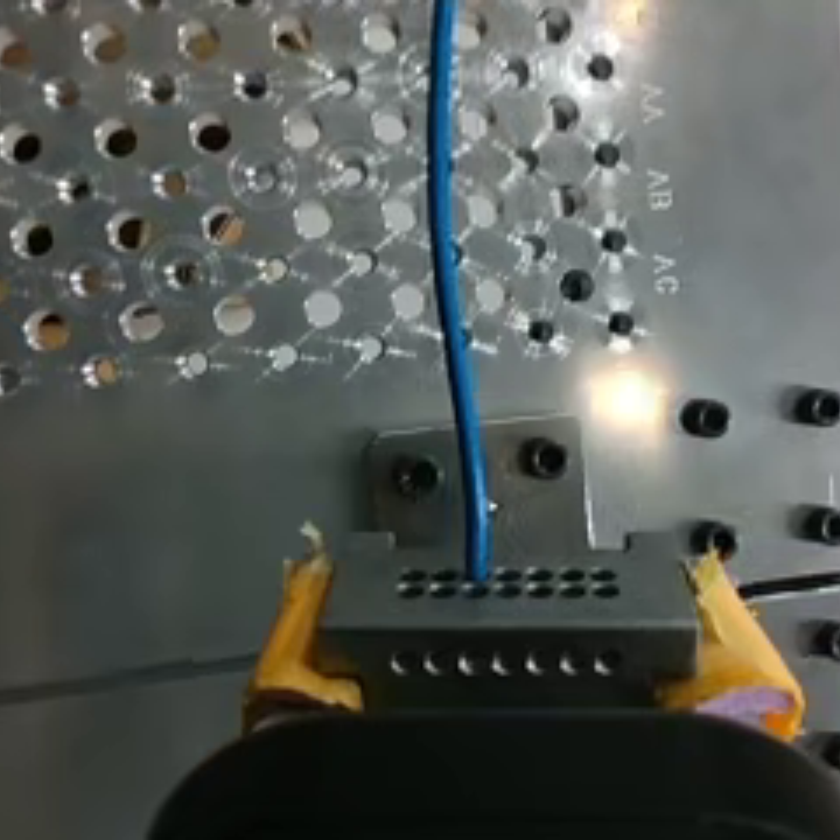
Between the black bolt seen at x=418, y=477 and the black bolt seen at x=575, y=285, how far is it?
about 6.2 cm

